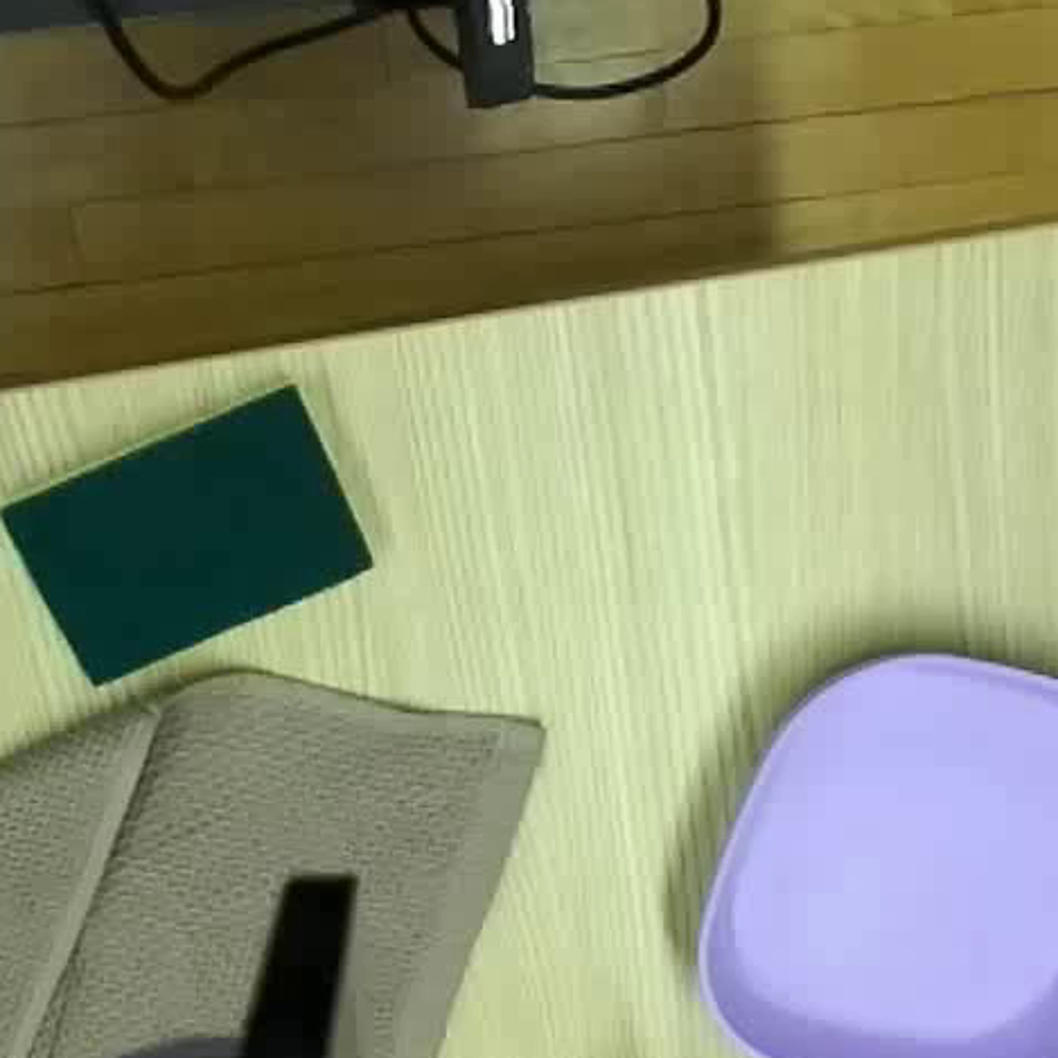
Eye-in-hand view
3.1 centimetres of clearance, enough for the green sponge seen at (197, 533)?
no

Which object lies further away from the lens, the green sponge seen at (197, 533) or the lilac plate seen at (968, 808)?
The lilac plate is further away.

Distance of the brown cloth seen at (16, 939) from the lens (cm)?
The brown cloth seen at (16, 939) sits about 62.5 centimetres away.

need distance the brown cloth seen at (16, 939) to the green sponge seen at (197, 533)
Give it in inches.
Approximately 6.9 inches.

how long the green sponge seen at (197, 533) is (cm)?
That's around 10.8 centimetres.

